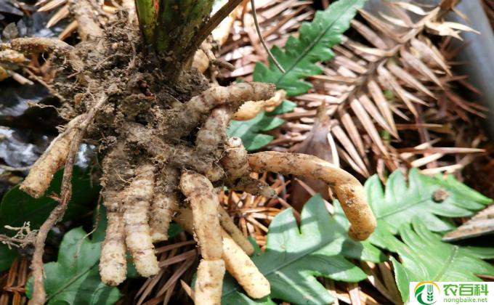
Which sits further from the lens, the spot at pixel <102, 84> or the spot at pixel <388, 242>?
spot at pixel <388, 242>

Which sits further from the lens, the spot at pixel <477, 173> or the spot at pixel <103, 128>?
spot at pixel <477, 173>

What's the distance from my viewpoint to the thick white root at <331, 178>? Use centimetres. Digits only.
23.9

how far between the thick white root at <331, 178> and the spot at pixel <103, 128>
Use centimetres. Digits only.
11.1

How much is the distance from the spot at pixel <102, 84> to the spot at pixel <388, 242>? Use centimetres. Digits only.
16.7

